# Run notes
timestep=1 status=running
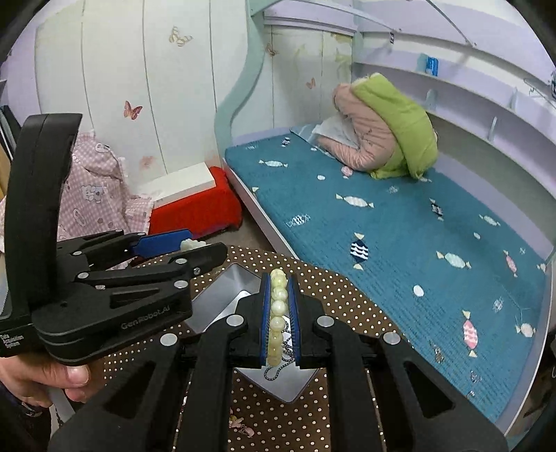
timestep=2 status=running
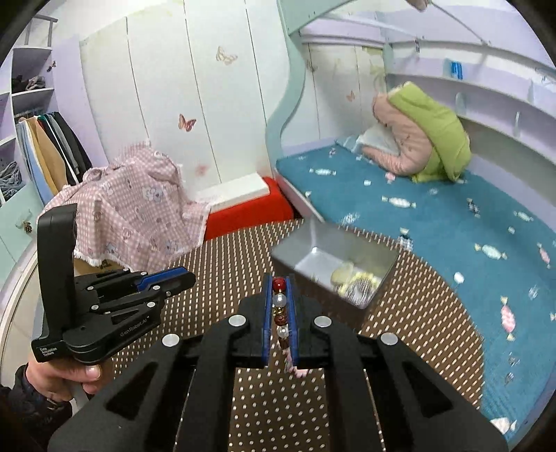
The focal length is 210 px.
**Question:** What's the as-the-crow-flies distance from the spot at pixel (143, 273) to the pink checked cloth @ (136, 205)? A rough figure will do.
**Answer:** ~82 cm

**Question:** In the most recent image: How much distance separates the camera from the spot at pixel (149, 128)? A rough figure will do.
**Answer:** ~112 cm

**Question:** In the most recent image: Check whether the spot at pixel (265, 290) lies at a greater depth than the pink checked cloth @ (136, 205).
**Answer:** No

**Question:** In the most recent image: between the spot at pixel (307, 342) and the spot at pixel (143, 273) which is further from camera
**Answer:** The spot at pixel (143, 273)

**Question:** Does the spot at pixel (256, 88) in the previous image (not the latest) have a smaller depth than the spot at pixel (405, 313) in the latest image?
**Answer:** No

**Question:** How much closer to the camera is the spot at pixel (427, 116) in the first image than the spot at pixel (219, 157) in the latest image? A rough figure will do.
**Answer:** 53 cm

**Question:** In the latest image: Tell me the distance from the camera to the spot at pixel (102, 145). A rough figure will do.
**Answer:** ~102 cm

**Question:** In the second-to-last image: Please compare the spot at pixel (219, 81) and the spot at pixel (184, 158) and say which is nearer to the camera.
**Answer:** The spot at pixel (219, 81)

